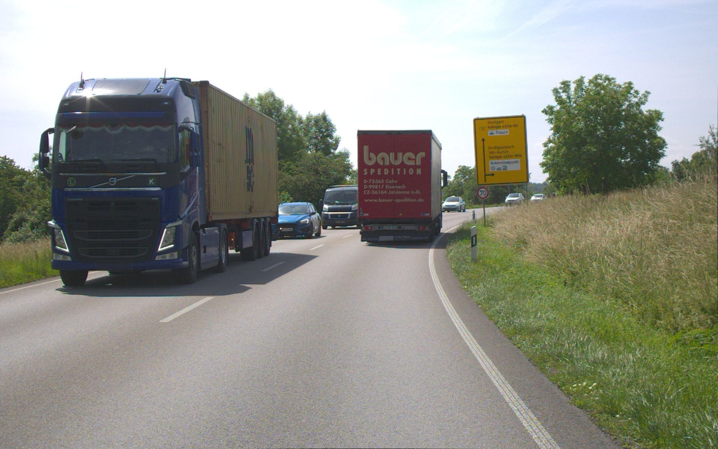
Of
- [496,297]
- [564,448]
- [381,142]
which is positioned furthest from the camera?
[381,142]

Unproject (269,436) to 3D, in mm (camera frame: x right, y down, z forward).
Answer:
(-562, 1393, 8309)

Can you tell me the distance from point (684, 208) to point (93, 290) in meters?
10.5

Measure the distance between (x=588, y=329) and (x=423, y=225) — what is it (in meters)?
29.3

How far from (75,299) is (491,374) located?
33.9 feet

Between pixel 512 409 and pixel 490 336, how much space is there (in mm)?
5139

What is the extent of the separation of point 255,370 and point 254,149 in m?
20.2

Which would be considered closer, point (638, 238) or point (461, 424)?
point (461, 424)

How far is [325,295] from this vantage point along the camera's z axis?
20922 mm

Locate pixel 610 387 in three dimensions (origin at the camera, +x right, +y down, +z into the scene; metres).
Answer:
(2.03, 1.33, 10.24)

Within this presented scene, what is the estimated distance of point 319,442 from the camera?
27.0ft

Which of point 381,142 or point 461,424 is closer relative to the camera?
point 461,424

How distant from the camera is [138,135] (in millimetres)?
24100

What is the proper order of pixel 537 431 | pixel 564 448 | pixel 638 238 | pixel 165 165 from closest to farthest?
1. pixel 564 448
2. pixel 537 431
3. pixel 638 238
4. pixel 165 165

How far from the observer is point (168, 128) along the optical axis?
23956 mm

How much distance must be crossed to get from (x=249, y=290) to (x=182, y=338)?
302 inches

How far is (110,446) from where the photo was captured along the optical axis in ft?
26.2

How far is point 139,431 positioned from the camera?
8.49 m

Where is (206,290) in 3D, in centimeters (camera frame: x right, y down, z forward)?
(-259, 120, 2200)

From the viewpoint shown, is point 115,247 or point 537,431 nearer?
point 537,431

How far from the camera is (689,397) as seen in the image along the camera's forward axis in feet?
30.6

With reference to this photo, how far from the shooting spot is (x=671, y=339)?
13.8 m

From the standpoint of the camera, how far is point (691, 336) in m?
13.1
